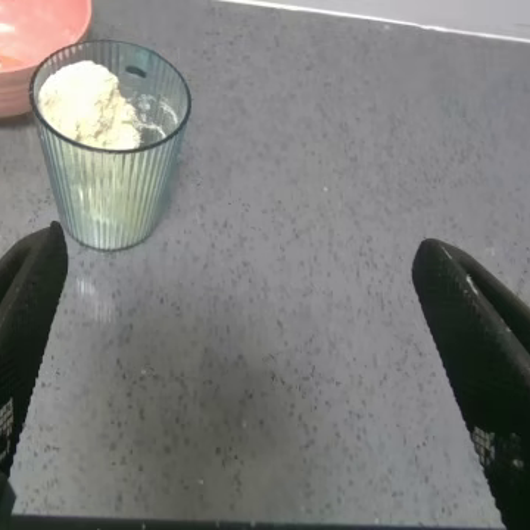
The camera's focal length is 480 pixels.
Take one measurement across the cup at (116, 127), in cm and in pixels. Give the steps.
Actual size: about 12.4 cm
Edge pixels: (97, 39), (142, 241)
Size in the image = sqrt((142 - 97)^2 + (241 - 39)^2) = 207 px
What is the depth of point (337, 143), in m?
0.420
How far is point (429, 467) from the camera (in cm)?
29.3
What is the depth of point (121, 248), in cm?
32.7
